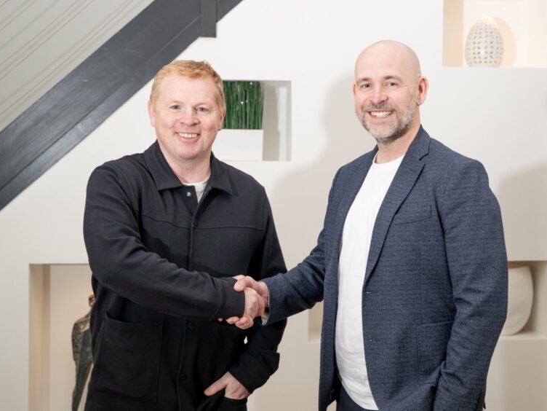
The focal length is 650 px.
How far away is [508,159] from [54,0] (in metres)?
2.03

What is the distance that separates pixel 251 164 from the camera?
2.71 meters

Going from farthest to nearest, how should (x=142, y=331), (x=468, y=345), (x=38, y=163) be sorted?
(x=38, y=163), (x=142, y=331), (x=468, y=345)

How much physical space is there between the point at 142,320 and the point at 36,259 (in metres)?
1.12

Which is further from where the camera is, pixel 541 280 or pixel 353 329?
pixel 541 280

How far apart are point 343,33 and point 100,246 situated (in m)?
1.55

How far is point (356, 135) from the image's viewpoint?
2.74 m

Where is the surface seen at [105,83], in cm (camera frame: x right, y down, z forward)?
(-69, -50, 268)

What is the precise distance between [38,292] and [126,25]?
1.20 meters

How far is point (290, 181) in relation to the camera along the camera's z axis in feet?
8.97

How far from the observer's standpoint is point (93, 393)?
174cm

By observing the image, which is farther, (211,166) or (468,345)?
(211,166)

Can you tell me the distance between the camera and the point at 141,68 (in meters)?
2.69

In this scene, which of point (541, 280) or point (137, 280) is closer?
point (137, 280)

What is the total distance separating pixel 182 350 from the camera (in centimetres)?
173

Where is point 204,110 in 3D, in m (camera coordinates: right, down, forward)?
(-0.19, -0.26, 1.80)

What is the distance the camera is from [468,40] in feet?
9.54

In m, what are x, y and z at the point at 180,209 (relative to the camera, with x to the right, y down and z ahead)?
(-0.25, 0.01, 1.75)

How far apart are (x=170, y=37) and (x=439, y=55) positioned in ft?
3.72

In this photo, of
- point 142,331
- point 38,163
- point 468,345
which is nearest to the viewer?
point 468,345

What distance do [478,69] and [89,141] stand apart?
165 cm

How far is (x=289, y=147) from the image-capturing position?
9.12ft

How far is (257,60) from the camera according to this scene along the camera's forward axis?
2706mm
